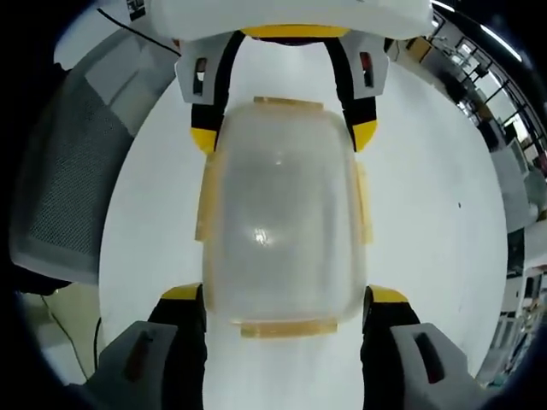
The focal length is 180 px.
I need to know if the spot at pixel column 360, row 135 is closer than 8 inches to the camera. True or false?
True.

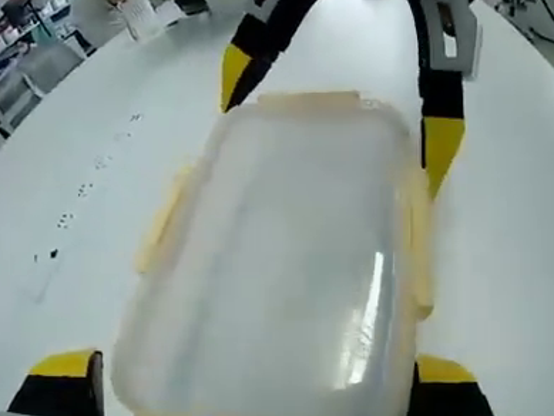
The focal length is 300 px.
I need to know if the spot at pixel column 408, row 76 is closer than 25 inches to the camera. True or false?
True.

